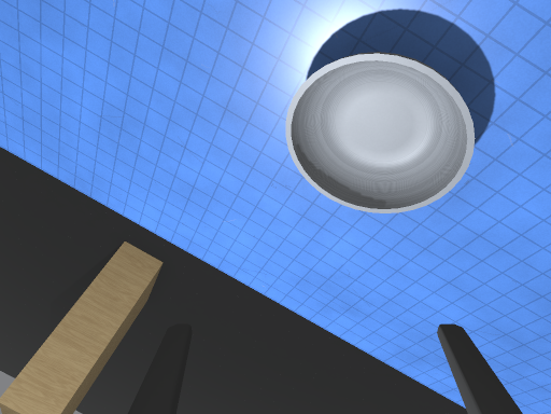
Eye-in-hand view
Pixel 165,86 is at a depth of 253 mm.
The bowl located at 380,133 is at a depth of 222 mm.
Pixel 217,405 is at a depth of 2661 mm.
Pixel 231,45 is at a depth of 222 mm.
Pixel 413,192 is at a depth of 226 mm.
Pixel 338,300 is at a depth of 335 mm.
